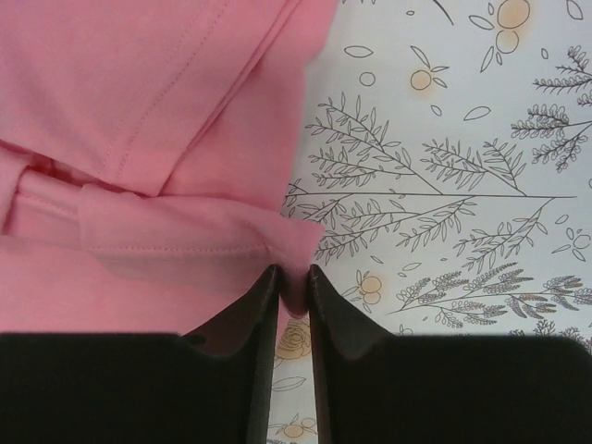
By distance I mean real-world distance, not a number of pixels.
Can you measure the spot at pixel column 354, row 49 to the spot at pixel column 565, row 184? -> Straight line: 0.116 m.
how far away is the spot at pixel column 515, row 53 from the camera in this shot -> Roughly 0.147 m.
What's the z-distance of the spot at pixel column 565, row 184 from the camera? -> Around 0.167 m.
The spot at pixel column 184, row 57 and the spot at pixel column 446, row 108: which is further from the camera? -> That would be the spot at pixel column 446, row 108.
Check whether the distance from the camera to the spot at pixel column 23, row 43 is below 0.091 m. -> No.
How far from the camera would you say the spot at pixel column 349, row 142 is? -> It's about 0.158 m away.
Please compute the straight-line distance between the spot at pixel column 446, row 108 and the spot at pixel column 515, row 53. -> About 0.034 m, straight-line.
